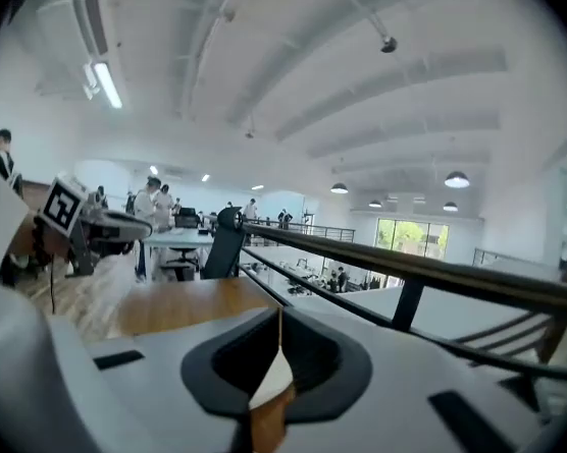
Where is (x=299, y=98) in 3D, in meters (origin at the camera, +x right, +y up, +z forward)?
(0.335, 2.687, 2.650)

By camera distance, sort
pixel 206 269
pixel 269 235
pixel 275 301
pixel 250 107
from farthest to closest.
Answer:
1. pixel 250 107
2. pixel 206 269
3. pixel 269 235
4. pixel 275 301

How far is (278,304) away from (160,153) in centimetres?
405.7

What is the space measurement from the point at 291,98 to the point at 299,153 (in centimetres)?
223.0

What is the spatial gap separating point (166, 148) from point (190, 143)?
22.34 inches

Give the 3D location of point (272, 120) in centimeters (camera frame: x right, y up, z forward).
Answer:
(-26.9, 273.7, 349.0)

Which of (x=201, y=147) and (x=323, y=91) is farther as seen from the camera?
(x=201, y=147)

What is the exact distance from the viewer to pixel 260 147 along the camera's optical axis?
4.121m

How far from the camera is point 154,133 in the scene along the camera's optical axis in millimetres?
2558

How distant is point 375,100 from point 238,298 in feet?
12.324

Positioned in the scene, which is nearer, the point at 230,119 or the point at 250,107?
the point at 250,107

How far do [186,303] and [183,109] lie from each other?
3.998 m

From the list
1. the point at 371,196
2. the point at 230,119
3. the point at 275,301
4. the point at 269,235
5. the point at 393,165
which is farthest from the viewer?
the point at 371,196

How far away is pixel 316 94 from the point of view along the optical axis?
2487 mm

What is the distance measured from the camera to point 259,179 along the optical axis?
13.861 ft

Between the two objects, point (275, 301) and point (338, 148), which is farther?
point (338, 148)

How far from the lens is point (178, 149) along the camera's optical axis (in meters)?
2.958

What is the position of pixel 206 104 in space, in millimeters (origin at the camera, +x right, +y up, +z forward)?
(-1682, 2713, 2635)

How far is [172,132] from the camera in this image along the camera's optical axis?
2797mm

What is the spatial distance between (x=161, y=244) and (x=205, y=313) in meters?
1.313

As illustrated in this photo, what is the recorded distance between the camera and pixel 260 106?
291.7cm

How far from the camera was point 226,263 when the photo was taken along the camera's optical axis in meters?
0.931

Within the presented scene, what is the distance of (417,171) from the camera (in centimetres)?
379.6
